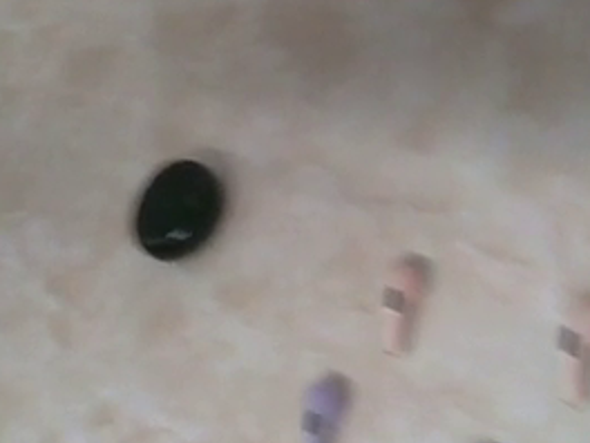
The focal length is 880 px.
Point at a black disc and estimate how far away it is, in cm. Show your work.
Position in the image: (179, 206)
Edges: (153, 254), (205, 166)
Apparent size = √((205 − 153)² + (254 − 166)²) = 102 px
Actual size ≈ 4.7 cm
Depth = focal length × actual size ÷ apparent size = 880 × 4.7 ÷ 102 = 40.5 cm
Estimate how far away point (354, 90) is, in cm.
39.0
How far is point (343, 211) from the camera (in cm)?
36.6
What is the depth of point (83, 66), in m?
0.538
